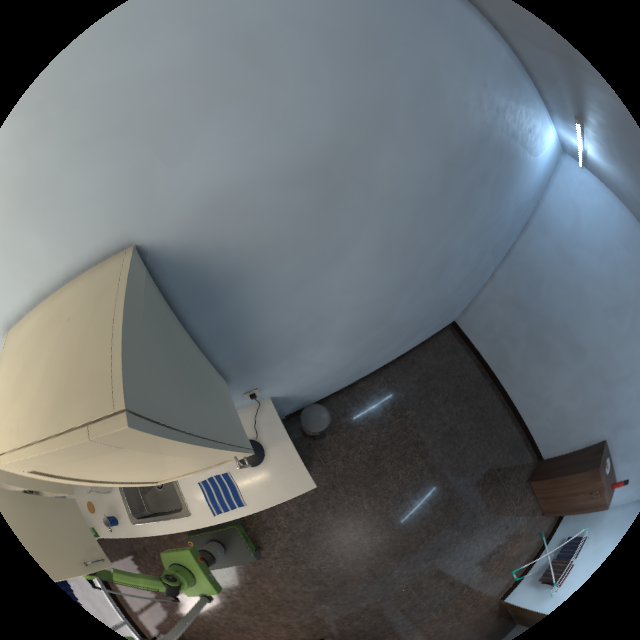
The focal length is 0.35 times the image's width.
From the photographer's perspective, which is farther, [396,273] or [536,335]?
[536,335]

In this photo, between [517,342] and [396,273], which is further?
[517,342]

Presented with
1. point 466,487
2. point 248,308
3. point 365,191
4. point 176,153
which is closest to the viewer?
point 176,153

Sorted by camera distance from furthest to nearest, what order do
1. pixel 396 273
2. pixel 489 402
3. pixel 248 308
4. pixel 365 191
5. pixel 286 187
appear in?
pixel 489 402, pixel 396 273, pixel 248 308, pixel 365 191, pixel 286 187

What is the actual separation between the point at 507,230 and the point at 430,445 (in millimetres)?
2212

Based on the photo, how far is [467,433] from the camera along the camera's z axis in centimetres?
202.3

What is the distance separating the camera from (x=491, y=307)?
2214mm

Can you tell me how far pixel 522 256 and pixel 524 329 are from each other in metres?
0.842

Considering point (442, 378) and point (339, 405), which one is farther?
point (442, 378)

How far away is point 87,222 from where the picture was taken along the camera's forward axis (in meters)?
0.209

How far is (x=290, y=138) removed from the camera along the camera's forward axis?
309 mm

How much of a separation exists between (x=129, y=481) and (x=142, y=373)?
0.586 metres

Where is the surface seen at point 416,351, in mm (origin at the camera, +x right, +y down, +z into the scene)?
(1212, 396, 2629)

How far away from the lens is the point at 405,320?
1.484m

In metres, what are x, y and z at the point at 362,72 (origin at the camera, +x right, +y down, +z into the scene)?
(0.079, -0.462, 0.228)

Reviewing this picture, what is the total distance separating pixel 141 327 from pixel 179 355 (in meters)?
0.164

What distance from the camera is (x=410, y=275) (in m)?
0.977

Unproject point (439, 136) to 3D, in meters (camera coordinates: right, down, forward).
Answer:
(0.330, -0.506, 0.411)

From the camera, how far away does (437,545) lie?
1.257m

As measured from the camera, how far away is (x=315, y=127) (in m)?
0.308

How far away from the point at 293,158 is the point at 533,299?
2.693 meters

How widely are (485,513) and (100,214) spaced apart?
3568 millimetres

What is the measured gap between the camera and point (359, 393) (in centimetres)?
228.1
